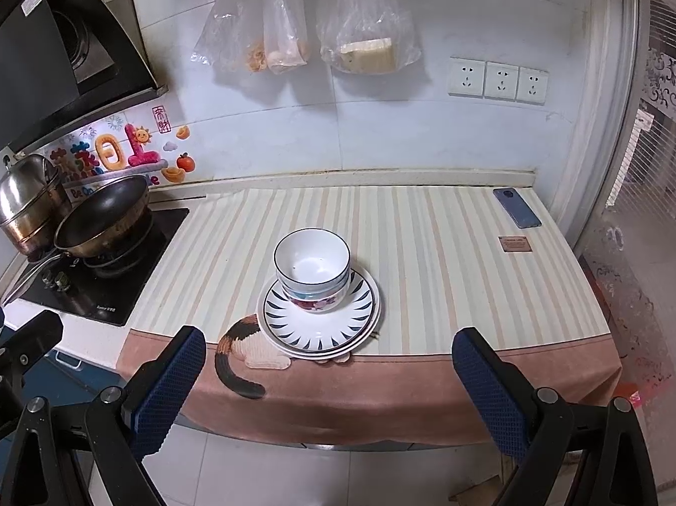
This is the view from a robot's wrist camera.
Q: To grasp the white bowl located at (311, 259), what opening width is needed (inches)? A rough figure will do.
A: 4 inches.
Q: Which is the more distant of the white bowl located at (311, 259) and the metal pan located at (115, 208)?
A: The metal pan.
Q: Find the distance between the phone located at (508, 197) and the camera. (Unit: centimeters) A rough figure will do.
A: 69 centimeters.
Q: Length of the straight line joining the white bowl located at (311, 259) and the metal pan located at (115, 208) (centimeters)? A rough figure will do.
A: 62 centimeters.
